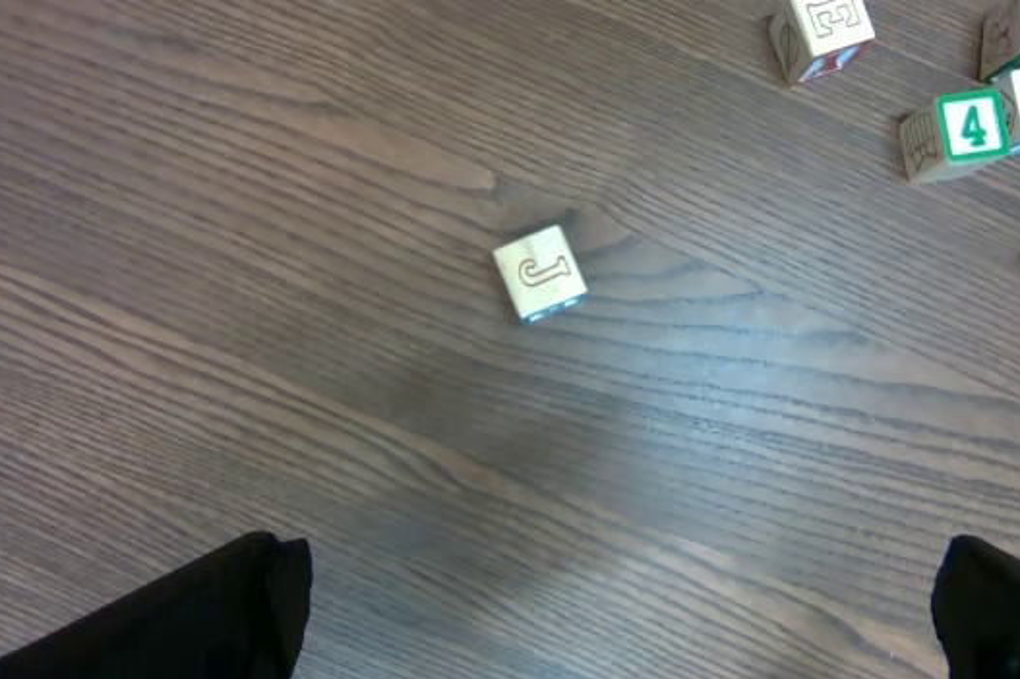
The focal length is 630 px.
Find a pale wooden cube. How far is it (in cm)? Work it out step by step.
Location: (539, 267)
Edge pixels: (526, 239), (556, 310)
Size in pixels = √((556 - 526)² + (310 - 239)²) = 77 px
True size ≈ 3.2 cm
Depth = focal length × true size / size in pixels = 630 × 3.2 / 77 = 26.2 cm
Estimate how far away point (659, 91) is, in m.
0.293
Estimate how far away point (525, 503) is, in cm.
28.1
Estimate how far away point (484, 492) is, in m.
0.280
